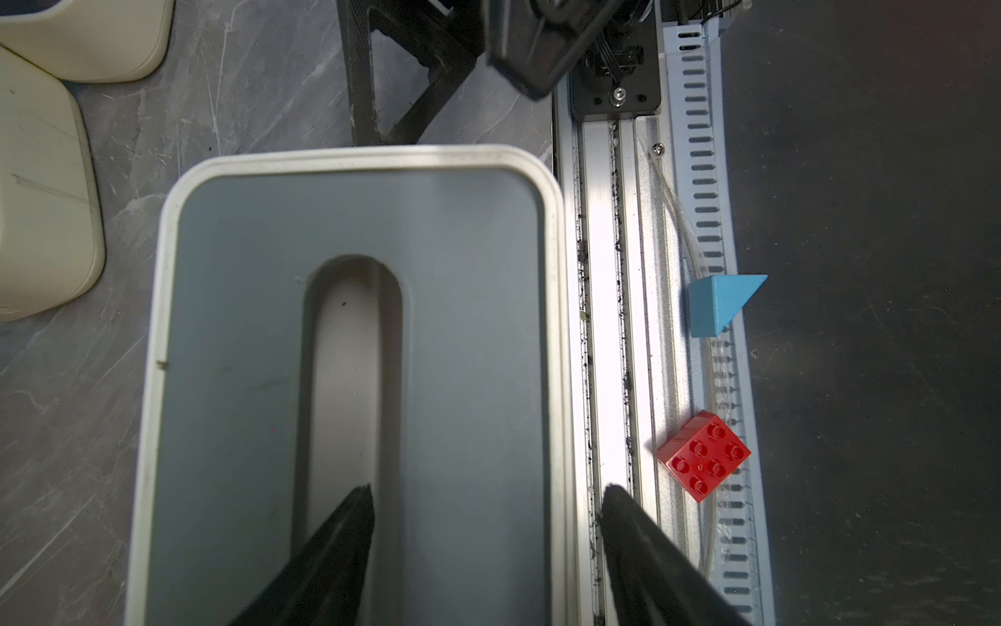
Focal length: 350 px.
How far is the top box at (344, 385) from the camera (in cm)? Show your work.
Real span ≈ 11.9 cm
Edge pixels: (144, 385), (569, 385)
Span in the image = 569 - 144 = 425 px
Distance from the camera = focal length * real span / span in the image = 350 * 11.9 / 425 = 9.8 cm
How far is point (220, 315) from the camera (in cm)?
10.2
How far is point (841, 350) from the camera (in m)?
0.26
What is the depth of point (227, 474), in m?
0.10
